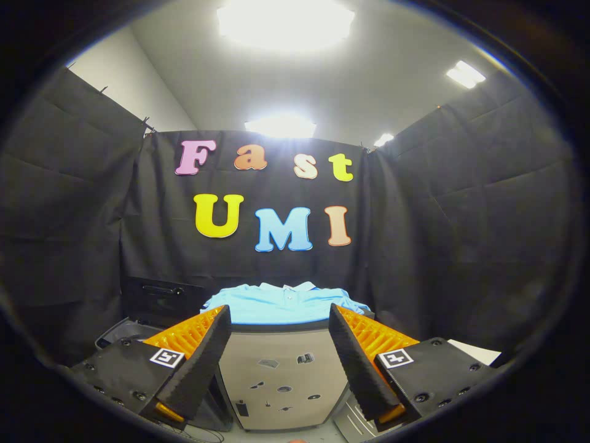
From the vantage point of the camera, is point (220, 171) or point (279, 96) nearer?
point (220, 171)

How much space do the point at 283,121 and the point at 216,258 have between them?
9.006 feet

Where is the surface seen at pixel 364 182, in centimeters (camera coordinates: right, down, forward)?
(50.9, -33.1, 139.7)

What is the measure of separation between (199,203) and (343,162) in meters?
1.100

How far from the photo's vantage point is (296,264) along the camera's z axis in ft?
3.980

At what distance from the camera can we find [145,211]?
40.05 inches

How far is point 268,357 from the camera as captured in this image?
0.909ft

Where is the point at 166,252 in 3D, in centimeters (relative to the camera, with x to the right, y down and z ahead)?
(-78.5, 21.2, 104.4)

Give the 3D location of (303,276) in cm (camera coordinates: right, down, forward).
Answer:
(5.7, 38.8, 119.9)

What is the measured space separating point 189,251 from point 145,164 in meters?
0.786

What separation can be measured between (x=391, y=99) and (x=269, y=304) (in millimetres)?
3151

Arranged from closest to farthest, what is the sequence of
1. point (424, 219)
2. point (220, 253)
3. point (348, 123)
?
point (424, 219)
point (220, 253)
point (348, 123)

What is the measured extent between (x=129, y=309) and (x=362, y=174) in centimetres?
168.1

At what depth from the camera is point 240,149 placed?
1.343m

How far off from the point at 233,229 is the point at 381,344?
1218 millimetres

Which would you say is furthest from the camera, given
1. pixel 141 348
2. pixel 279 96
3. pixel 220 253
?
pixel 279 96

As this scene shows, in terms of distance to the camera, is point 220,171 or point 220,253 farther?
point 220,171

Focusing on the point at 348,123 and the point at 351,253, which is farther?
the point at 348,123

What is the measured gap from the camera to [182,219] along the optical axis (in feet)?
3.723

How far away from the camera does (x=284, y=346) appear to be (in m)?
0.318

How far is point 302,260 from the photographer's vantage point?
48.07 inches

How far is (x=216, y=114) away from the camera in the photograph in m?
2.490

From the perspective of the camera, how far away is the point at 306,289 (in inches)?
23.06
